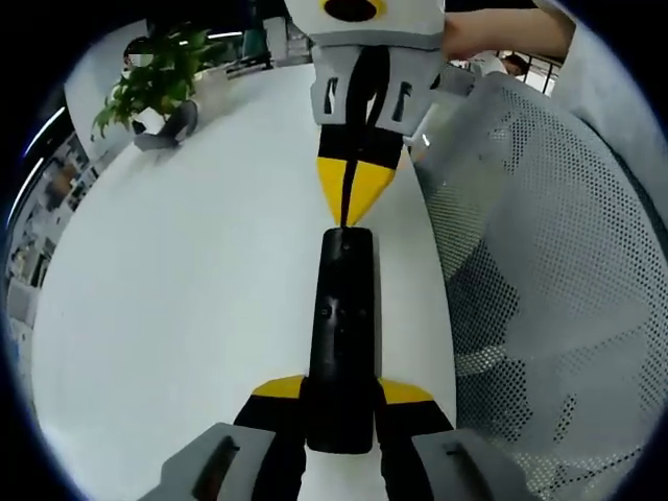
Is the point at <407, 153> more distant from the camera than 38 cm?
No.
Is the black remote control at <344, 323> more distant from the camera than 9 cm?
Yes.
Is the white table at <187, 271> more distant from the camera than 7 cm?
Yes.
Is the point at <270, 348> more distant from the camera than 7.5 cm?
Yes.
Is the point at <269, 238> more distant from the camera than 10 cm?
Yes.
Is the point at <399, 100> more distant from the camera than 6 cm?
Yes.
